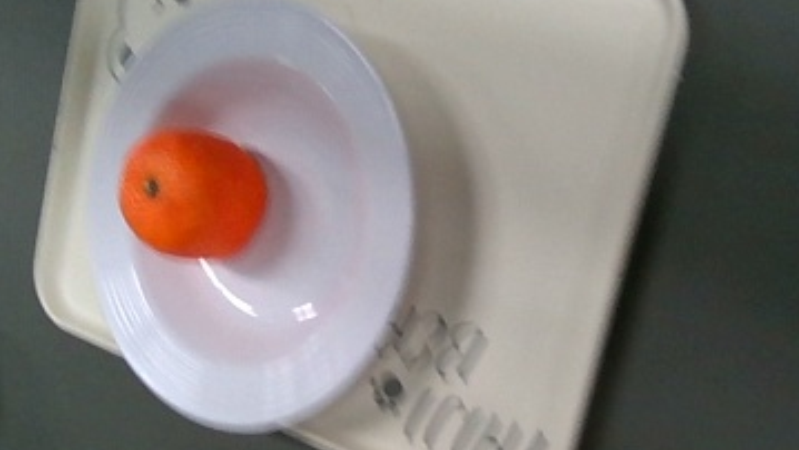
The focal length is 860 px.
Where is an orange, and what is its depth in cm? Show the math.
Pixel: (194, 194)
Opposite edges: (120, 184), (265, 204)
Apparent size = sqrt((265 - 120)^2 + (204 - 184)^2) = 146 px
Actual size ≈ 7.3 cm
Distance from the camera = focal length * actual size / apparent size = 860 * 7.3 / 146 = 43.0 cm
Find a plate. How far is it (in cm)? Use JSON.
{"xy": [319, 292], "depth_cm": 46.7}
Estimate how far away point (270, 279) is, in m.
0.482
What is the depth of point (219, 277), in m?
0.498
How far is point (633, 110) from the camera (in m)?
0.389
